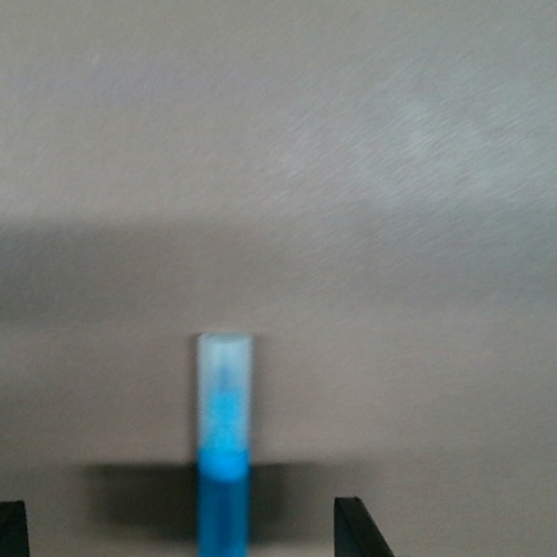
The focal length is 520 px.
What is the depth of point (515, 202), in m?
0.15
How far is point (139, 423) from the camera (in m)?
0.16
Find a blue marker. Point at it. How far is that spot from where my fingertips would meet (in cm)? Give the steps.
Where the fingertips would meet: pixel (181, 507), depth ~ 16.4 cm
Blue marker: pixel (222, 353), depth ~ 15.6 cm
Ahead = object depth - fingertip depth = 15.6 - 16.4 = -0.8 cm
Right of the fingertips ~ 1.3 cm
Down from the fingertips ~ -4.9 cm
Total distance = sqrt(ahead**2 + right**2 + down**2) = sqrt((-0.8)**2 + 1.3**2 + (-4.9)**2) = 5.1 cm
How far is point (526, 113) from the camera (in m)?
0.15
